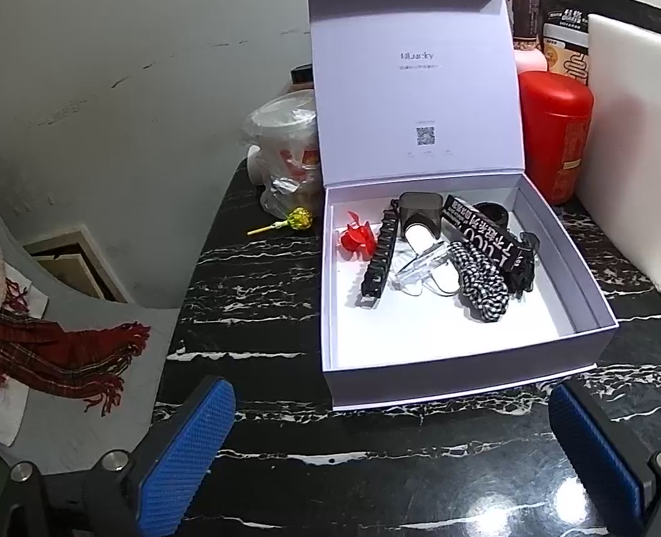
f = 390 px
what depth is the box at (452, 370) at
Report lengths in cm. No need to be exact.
25 cm
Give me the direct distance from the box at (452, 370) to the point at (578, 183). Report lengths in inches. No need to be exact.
13 in
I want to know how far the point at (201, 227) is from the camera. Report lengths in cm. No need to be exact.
76 cm
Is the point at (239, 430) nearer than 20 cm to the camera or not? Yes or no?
no
